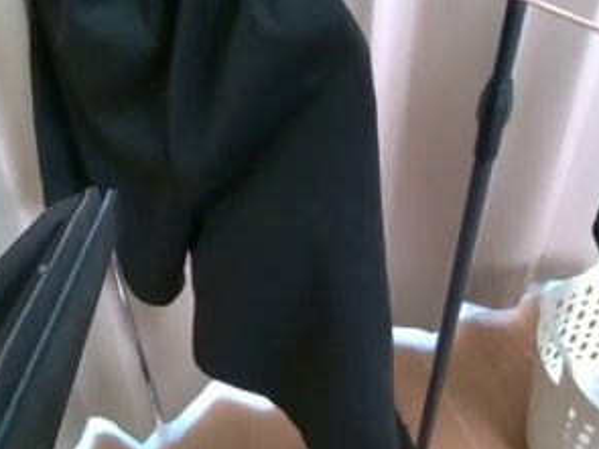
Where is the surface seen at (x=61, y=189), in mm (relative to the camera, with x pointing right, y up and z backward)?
(-281, 41, -790)

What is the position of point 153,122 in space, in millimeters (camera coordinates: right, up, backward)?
(-123, 86, -565)

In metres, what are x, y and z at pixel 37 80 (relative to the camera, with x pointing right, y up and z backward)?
(-0.278, 0.153, -0.709)

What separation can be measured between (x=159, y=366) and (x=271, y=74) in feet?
3.00

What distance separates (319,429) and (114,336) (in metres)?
0.58

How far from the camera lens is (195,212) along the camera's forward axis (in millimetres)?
630

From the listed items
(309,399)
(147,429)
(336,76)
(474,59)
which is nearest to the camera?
(336,76)

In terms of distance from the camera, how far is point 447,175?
3.902 ft

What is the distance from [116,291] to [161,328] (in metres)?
0.16

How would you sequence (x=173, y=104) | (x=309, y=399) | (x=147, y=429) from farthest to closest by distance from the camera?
(x=147, y=429), (x=309, y=399), (x=173, y=104)

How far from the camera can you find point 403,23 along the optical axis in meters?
0.96

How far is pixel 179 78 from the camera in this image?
1.565 ft

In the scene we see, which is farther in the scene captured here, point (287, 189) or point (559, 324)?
point (559, 324)

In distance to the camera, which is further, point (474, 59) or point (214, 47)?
point (474, 59)

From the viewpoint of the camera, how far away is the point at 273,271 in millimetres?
549

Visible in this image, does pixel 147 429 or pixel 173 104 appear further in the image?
pixel 147 429

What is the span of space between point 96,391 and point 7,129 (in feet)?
1.92

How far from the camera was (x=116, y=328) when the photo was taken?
108.9cm

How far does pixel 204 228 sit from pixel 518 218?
861 millimetres

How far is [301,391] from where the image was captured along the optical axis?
0.62 m

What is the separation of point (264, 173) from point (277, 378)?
0.808 ft

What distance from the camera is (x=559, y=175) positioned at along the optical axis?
1273 millimetres

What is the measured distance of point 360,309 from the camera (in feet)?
1.66
